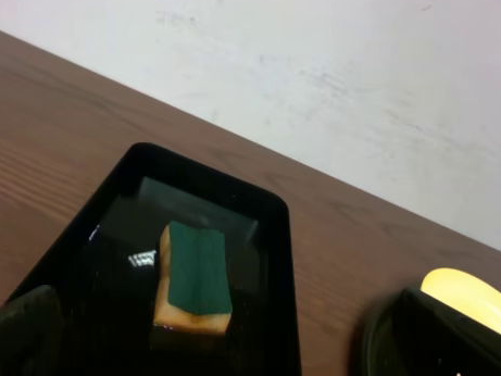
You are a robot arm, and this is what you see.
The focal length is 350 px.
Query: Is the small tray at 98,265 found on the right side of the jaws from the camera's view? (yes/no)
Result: no
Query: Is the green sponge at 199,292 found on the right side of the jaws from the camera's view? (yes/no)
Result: no
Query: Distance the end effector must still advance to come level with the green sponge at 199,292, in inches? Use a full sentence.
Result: Counting only the direction the gripper points, the green sponge at 199,292 is ahead of the jaw tips by 5.2 inches.
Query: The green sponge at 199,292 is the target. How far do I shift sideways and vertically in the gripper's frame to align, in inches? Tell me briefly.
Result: You'd move 0.8 inches to the left and 4.7 inches down.
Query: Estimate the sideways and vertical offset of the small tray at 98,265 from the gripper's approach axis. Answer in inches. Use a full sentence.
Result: The gripper should go 4.2 inches to the left and 4.6 inches down.
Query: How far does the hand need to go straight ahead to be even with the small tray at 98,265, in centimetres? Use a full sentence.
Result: Moving straight along its axis, the tool tip reaches the level of the small tray at 98,265 after 15.9 centimetres.
